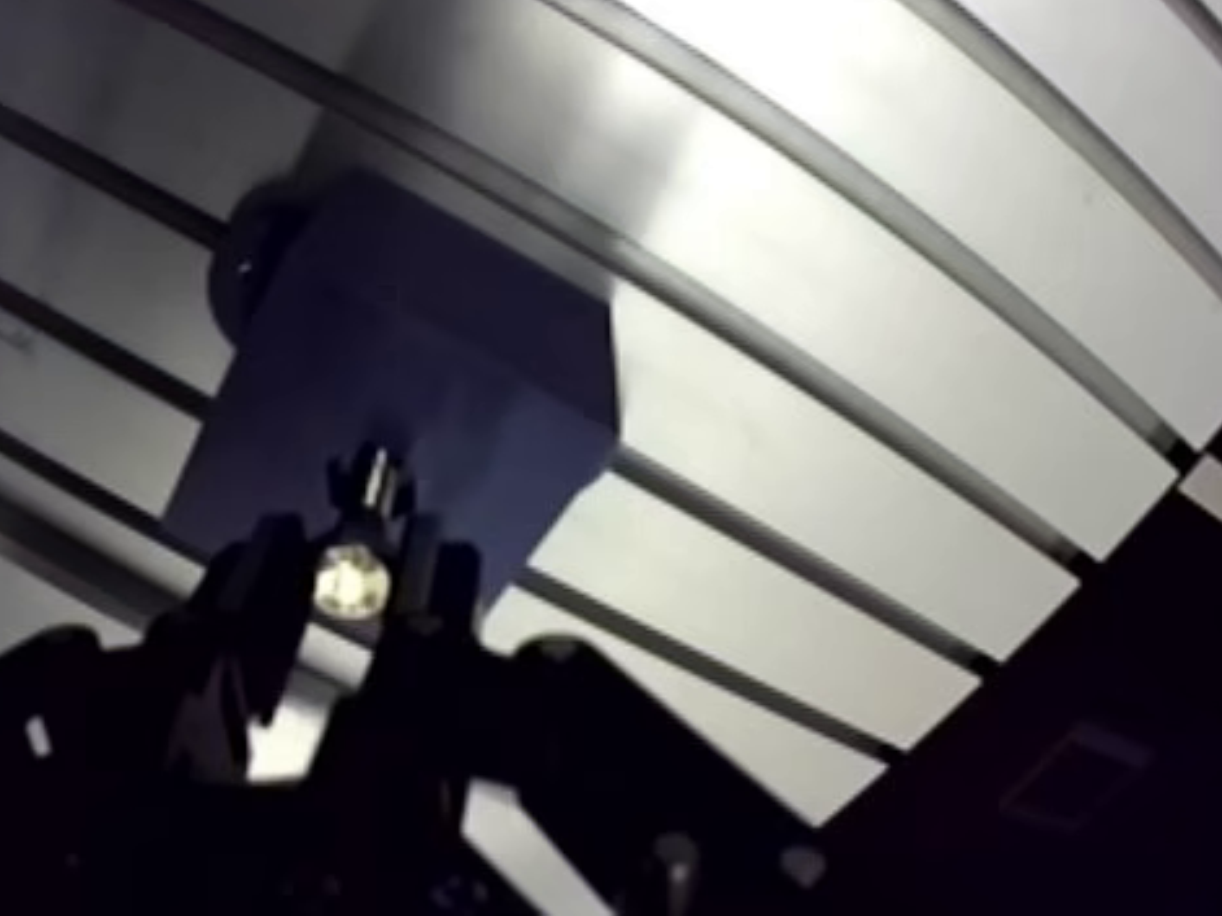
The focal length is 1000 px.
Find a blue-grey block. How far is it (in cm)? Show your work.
Position in the image: (424, 349)
Edge pixels: (240, 334), (562, 513)
Span in the image = sqrt((562 - 240)**2 + (513 - 334)**2) = 368 px
Actual span ~ 7.5 cm
Depth = focal length * actual span / span in the image = 1000 * 7.5 / 368 = 20.4 cm
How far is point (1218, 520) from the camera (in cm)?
139.8
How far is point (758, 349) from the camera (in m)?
0.27
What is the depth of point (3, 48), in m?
0.22
